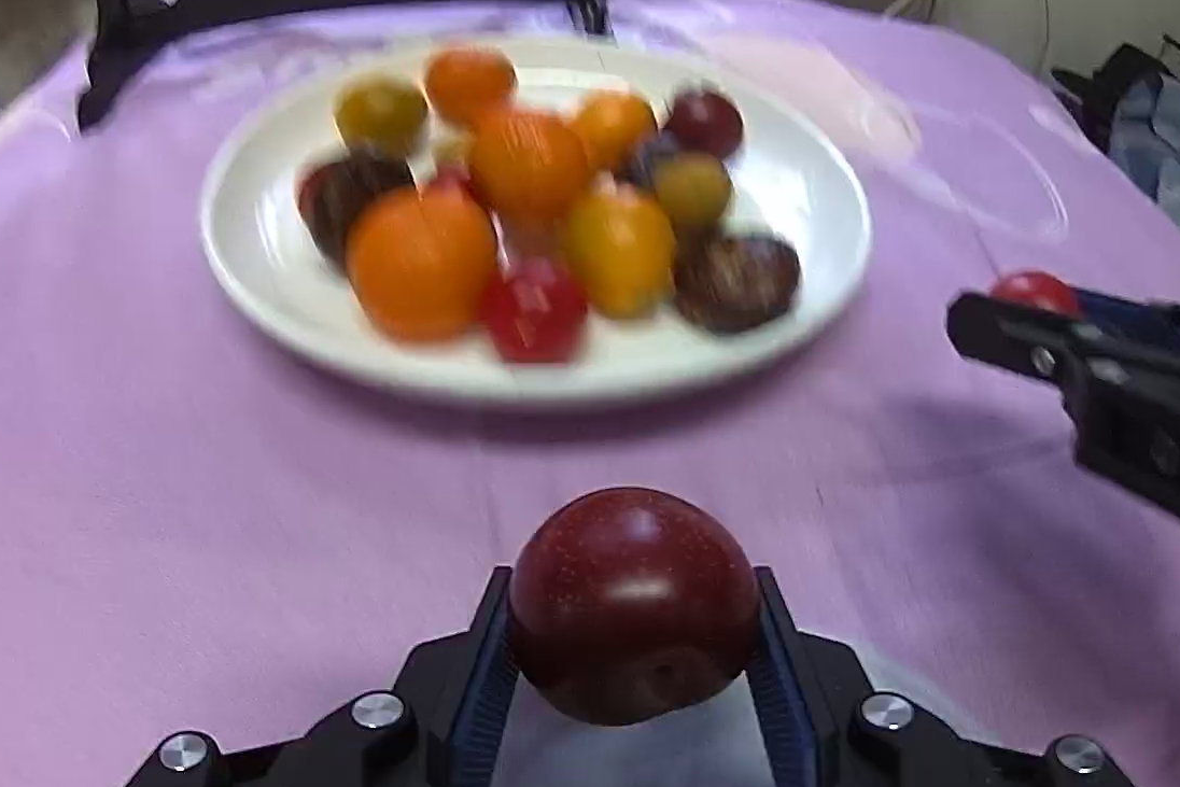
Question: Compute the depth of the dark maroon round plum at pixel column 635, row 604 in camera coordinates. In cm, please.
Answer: Around 9.1 centimeters.

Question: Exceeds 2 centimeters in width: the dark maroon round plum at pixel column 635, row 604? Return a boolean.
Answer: True

